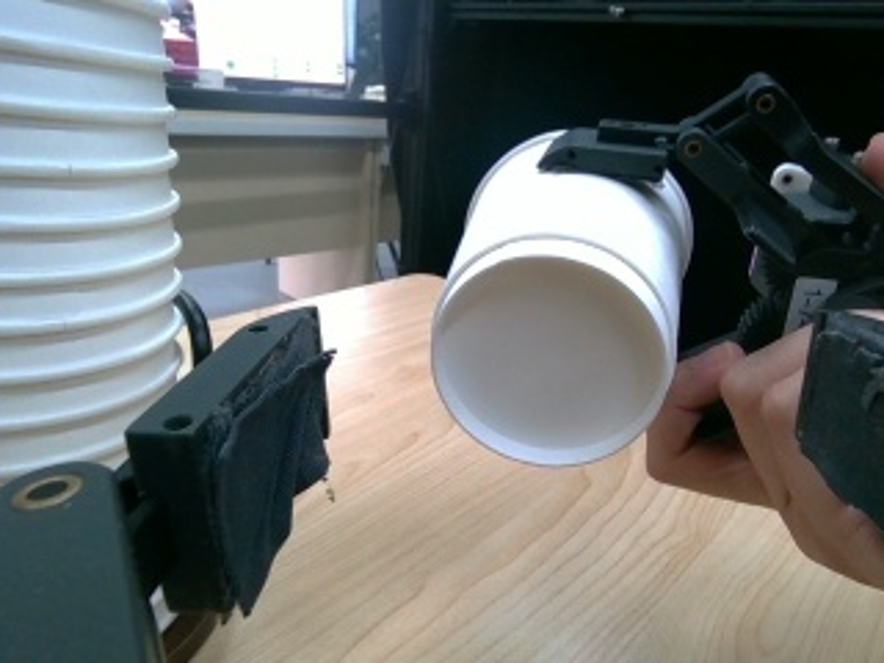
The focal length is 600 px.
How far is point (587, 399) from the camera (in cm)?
14.6
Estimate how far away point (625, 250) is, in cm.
14.3
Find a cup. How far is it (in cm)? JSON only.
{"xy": [562, 296], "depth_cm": 13.7}
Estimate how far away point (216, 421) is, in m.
0.07
